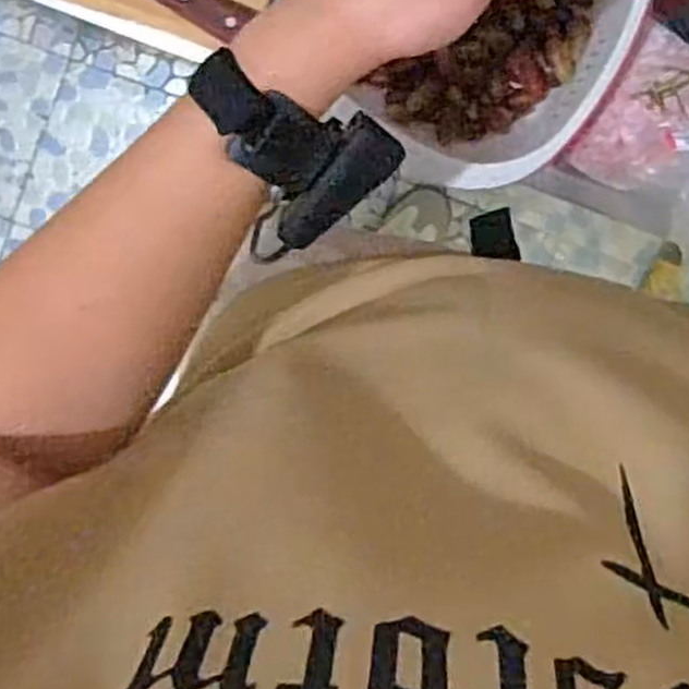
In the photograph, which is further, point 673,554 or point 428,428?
point 428,428

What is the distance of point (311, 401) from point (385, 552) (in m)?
0.099

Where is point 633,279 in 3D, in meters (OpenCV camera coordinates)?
(0.516, -0.119, 1.550)

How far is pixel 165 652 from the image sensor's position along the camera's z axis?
0.699 ft

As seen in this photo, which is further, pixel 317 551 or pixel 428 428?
pixel 428 428

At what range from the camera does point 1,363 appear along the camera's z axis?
1.139 feet

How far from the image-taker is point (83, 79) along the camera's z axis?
149.8 centimetres

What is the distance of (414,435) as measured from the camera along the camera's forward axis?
295 millimetres

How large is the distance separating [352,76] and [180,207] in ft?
0.308

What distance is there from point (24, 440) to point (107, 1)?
445 mm

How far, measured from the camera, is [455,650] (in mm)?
209

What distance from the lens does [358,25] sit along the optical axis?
35.7 centimetres

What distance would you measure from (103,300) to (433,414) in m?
0.146

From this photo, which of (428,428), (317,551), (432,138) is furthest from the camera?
(432,138)

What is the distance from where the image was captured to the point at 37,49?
1.458 meters

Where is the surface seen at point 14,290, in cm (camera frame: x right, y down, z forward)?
(-13.2, -2.3, 35.3)

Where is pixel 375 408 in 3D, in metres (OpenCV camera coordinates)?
(0.011, 0.021, 0.314)

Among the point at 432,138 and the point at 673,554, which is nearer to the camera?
the point at 673,554

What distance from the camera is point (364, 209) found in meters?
1.494

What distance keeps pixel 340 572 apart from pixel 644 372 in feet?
0.512

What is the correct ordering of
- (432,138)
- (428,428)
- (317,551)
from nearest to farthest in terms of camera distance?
(317,551) < (428,428) < (432,138)

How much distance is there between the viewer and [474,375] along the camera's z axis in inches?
12.79

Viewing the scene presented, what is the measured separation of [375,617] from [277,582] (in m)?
0.028
